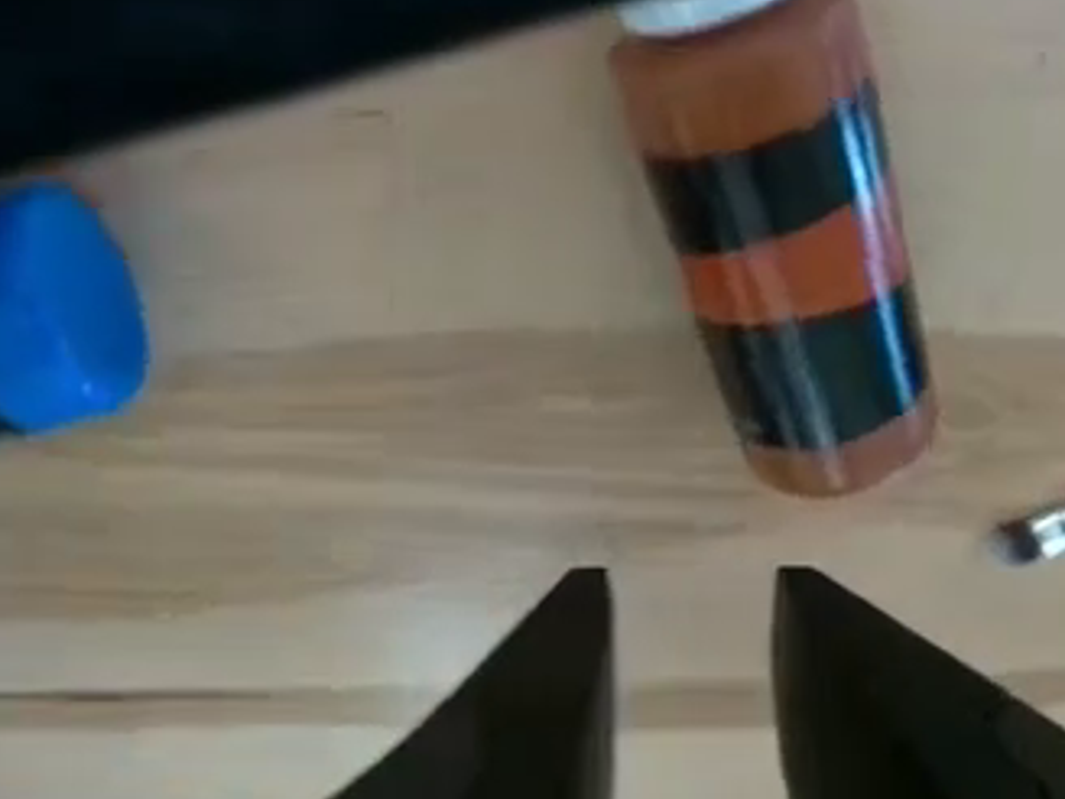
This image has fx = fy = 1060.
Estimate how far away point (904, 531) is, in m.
0.222
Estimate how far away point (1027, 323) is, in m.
0.196
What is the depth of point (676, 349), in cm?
18.9
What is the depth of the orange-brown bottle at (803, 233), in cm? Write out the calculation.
Real size ~ 3.1 cm
Opposite edges: (681, 261), (897, 212)
Apparent size = sqrt((897 - 681)**2 + (261 - 212)**2) = 221 px
Depth = focal length * real size / apparent size = 1060 * 3.1 / 221 = 14.9 cm
